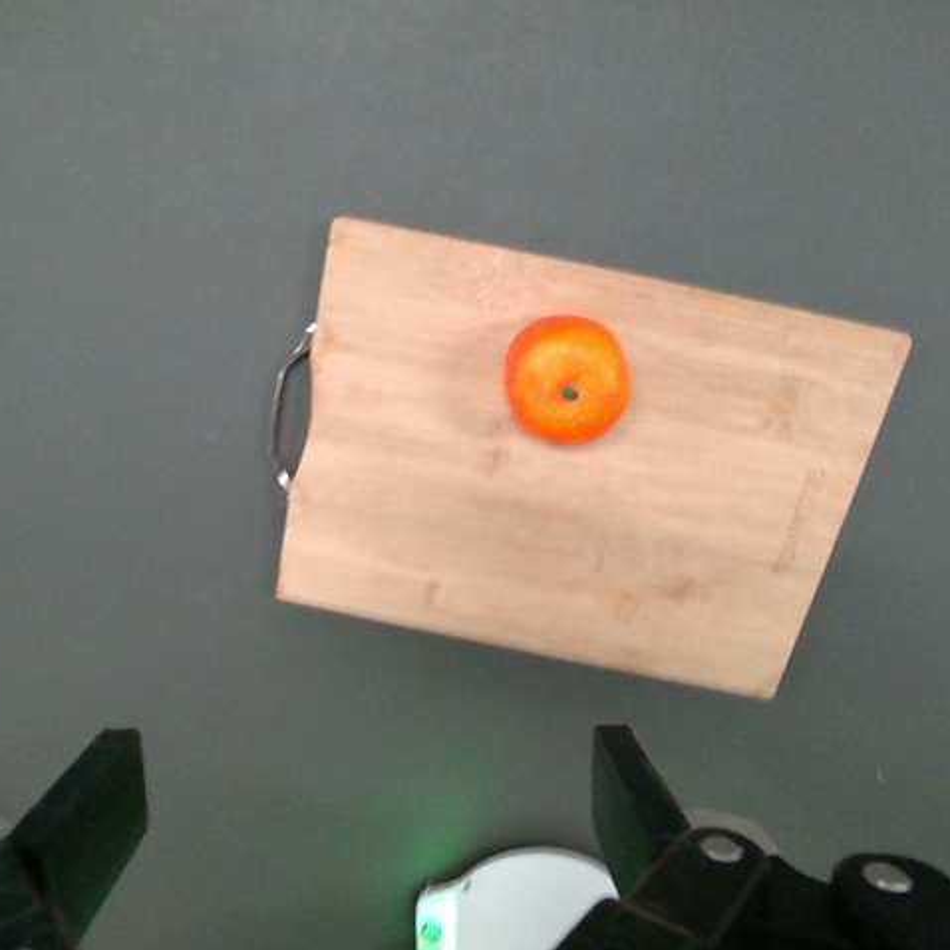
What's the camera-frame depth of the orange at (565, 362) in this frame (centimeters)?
38.9 cm
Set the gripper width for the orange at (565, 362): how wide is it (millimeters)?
63 mm
